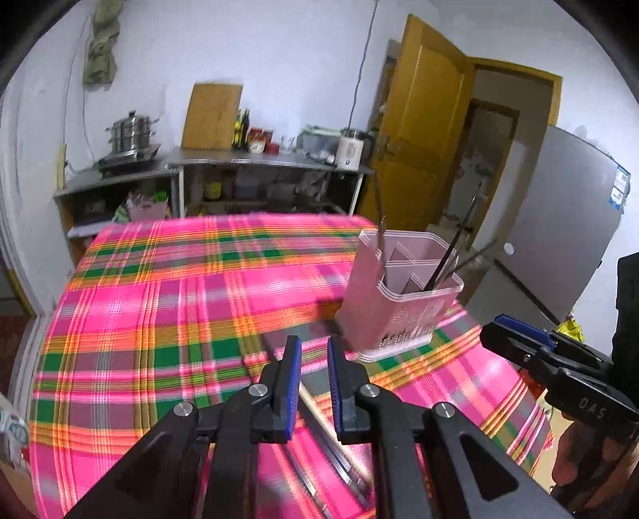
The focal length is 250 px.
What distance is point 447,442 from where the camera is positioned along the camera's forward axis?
0.167ft

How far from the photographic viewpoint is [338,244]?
1.852 ft

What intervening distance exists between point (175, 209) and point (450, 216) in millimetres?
3633

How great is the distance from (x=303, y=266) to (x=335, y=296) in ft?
0.304

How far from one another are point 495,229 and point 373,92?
2161 millimetres

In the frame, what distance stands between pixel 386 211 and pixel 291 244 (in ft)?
4.629

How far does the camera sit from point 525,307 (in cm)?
82.3

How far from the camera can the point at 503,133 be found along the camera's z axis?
207.0 cm

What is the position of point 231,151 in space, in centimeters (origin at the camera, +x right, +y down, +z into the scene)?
(-50.1, -75.6, 124.9)

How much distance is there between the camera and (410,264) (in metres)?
0.302

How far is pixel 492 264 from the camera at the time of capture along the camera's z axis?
1007 mm

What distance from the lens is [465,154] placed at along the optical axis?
2827 mm

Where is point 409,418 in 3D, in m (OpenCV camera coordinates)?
(0.031, 0.046, 0.068)

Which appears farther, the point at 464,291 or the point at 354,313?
the point at 464,291

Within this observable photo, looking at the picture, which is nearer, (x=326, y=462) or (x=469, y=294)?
(x=326, y=462)

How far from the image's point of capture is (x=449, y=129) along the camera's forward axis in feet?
4.799

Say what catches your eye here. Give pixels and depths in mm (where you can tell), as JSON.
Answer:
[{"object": "table", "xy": [159, 319], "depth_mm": 289}, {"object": "pink divided utensil holder", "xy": [399, 295]}, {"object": "grey fridge", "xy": [566, 223]}]

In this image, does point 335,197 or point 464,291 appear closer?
point 335,197
